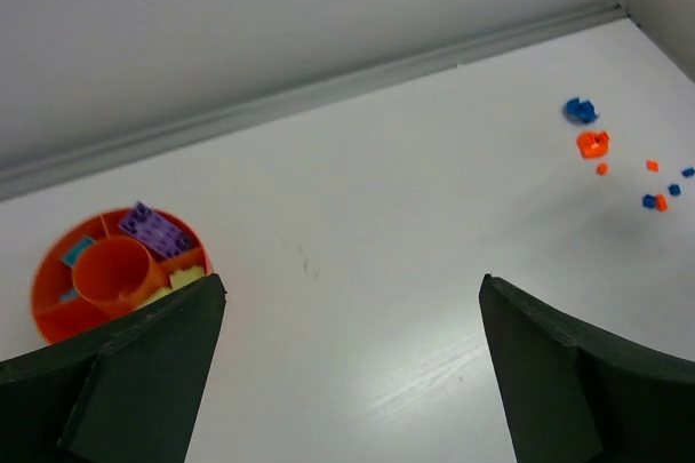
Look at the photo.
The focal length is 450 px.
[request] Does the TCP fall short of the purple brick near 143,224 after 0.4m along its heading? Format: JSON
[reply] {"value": false}
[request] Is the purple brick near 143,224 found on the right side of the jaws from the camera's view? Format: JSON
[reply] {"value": false}
